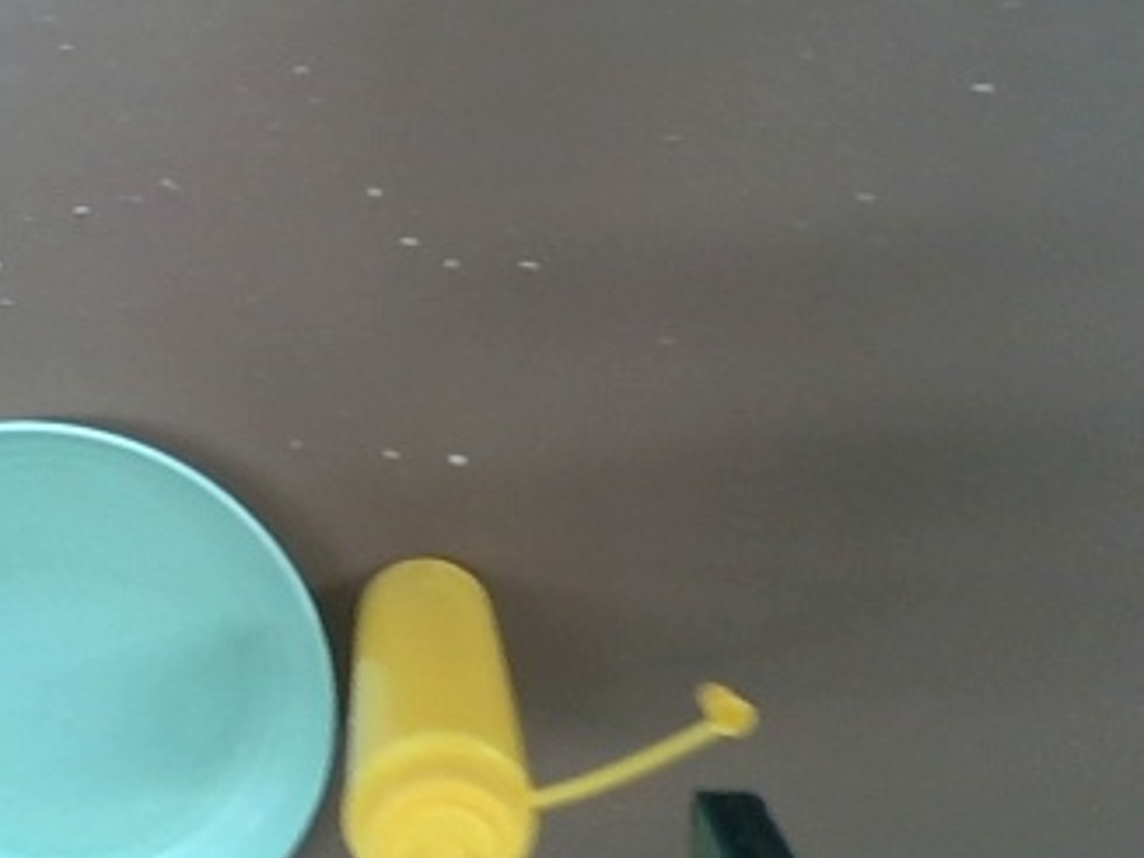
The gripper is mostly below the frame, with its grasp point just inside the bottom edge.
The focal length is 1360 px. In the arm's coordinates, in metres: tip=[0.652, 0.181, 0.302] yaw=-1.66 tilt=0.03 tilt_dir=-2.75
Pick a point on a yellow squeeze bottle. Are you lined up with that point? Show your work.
Yellow squeeze bottle: at (439, 796)
Spot straight below the gripper: (346, 383)
Error right in the image ≈ 0.024 m
Error up in the image ≈ -0.078 m
Image right, in the arm's axes = (cos(yaw), sin(yaw)) = (cos(-1.66), sin(-1.66)) = (-0.089, -0.996)
Image up, in the arm's axes = (-sin(yaw), cos(yaw)) = (0.996, -0.089)
Move = error right × image right + error up × image up = 0.024 × (-0.089, -0.996) + (-0.078) × (0.996, -0.089) = (-0.080, -0.017) m
Target = tip + move = (0.652, 0.181) + (-0.080, -0.017) = (0.572, 0.164) m
Length of the move = √((-0.080)² + (-0.017)²) = 0.082 m
Lined up (within 0.02 m)? 0.082 ≥ 0.02, so no
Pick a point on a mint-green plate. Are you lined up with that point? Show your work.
Mint-green plate: at (19, 621)
Spot straight below the gripper: (346, 383)
Error right in the image ≈ -0.115 m
Error up in the image ≈ -0.082 m
Image right, in the arm's axes = (cos(yaw), sin(yaw)) = (cos(-1.66), sin(-1.66)) = (-0.089, -0.996)
Image up, in the arm's axes = (-sin(yaw), cos(yaw)) = (0.996, -0.089)
Move = error right × image right + error up × image up = -0.115 × (-0.089, -0.996) + (-0.082) × (0.996, -0.089) = (-0.071, 0.122) m
Target = tip + move = (0.652, 0.181) + (-0.071, 0.122) = (0.581, 0.303) m
Length of the move = √((-0.071)² + 0.122²) = 0.141 m
Lined up (within 0.02 m)? 0.141 ≥ 0.02, so no
